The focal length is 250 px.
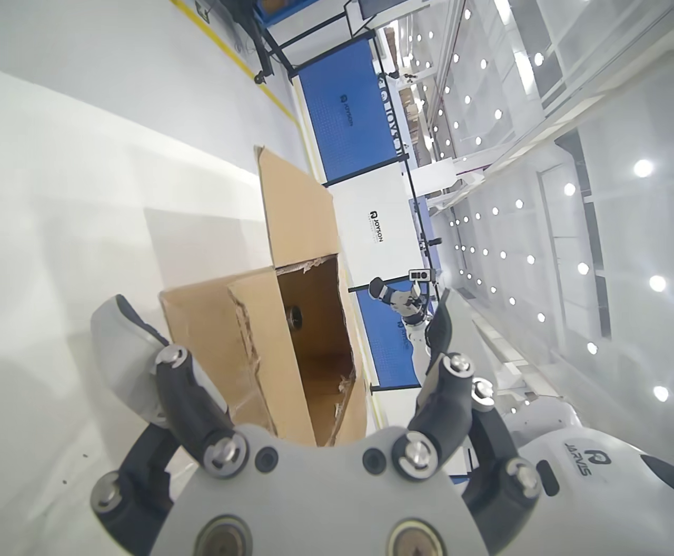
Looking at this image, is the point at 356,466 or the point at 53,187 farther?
the point at 53,187

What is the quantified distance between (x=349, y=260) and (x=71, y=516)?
320.9 cm

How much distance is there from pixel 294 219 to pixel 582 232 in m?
6.289

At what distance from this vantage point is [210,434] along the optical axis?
6.2 centimetres

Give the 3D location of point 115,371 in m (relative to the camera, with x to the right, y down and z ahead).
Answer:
(-0.062, 0.027, 0.073)

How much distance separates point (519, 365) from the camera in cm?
556.2

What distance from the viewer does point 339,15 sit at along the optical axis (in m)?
2.323

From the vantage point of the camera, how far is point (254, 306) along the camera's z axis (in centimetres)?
15.3

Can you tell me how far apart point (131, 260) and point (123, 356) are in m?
0.260

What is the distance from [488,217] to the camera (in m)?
6.780

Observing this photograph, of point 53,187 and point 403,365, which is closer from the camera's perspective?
point 53,187

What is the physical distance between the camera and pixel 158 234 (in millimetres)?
316

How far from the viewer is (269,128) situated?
7.635 feet

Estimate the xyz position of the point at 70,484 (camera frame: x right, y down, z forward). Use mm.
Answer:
(-202, 162, 177)

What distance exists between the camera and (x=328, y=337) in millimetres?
558

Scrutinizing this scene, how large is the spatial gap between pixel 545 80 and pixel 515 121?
0.823 m

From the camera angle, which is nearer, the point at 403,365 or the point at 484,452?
the point at 484,452
